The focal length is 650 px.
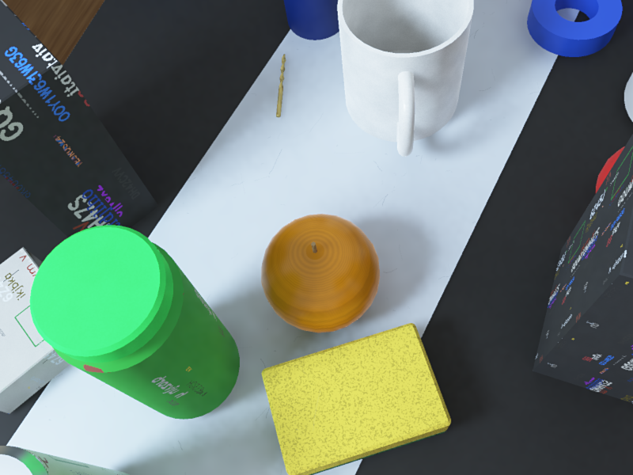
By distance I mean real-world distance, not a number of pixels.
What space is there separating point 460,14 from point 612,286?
0.24 meters

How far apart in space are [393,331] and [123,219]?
0.680ft

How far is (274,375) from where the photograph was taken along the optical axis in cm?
38.2

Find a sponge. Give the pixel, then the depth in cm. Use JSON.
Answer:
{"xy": [354, 400], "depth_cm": 37.1}

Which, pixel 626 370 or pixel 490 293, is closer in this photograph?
pixel 626 370

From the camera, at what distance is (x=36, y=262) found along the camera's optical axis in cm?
43.3

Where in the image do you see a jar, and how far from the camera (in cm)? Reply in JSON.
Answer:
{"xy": [134, 321], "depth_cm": 27.2}

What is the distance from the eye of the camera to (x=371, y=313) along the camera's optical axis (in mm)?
424

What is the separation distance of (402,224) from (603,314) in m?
0.18

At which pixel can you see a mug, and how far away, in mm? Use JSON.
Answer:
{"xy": [405, 72], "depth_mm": 402}

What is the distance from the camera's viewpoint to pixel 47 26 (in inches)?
32.99

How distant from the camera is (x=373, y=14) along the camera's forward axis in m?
0.47

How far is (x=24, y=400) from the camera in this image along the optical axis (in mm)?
420

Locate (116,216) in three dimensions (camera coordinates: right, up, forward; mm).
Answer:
(-139, 15, 448)

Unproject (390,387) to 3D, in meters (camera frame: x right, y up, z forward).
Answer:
(0.043, -0.086, 0.372)

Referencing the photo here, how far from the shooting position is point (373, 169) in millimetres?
469

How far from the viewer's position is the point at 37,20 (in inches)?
32.19

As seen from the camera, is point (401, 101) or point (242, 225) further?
point (242, 225)

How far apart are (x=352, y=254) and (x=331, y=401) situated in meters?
0.09

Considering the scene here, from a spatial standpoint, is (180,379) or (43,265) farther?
(180,379)
